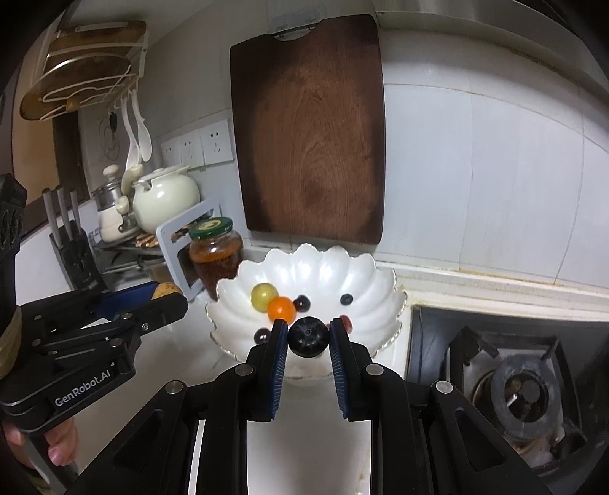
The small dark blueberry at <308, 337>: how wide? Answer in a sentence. The breadth of the small dark blueberry at <308, 337> is about 22 millimetres.
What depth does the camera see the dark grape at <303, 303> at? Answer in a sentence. The dark grape at <303, 303> is at a depth of 372 millimetres.
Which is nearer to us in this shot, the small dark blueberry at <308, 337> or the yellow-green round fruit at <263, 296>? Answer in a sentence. Of the small dark blueberry at <308, 337> and the yellow-green round fruit at <263, 296>, the one in front from the camera's view is the small dark blueberry.
